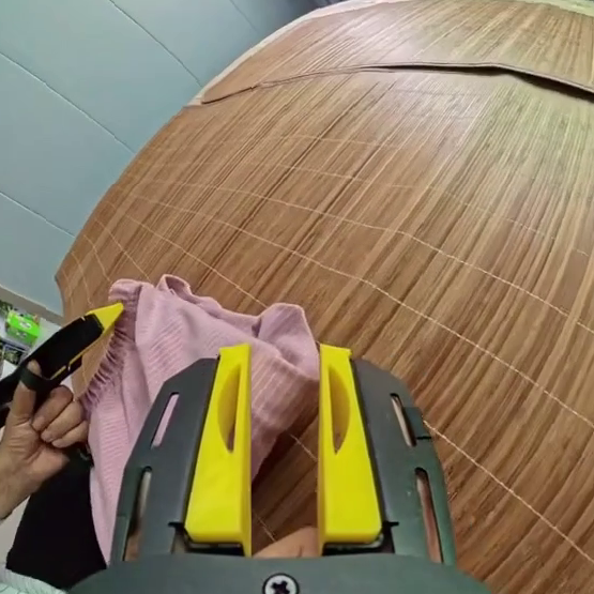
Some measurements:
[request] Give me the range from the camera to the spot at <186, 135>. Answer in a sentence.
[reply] The spot at <186, 135> sits 814 mm from the camera.
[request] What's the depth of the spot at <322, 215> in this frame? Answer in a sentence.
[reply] Seen from the camera, the spot at <322, 215> lies at a depth of 334 mm.
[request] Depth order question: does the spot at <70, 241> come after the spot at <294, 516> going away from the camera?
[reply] yes
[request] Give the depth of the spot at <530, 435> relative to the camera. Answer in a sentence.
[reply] From the lens, the spot at <530, 435> is about 143 mm away.
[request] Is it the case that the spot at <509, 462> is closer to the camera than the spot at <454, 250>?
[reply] yes
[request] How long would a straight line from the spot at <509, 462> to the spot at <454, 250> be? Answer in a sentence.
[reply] The straight-line distance between the spot at <509, 462> and the spot at <454, 250> is 171 mm.
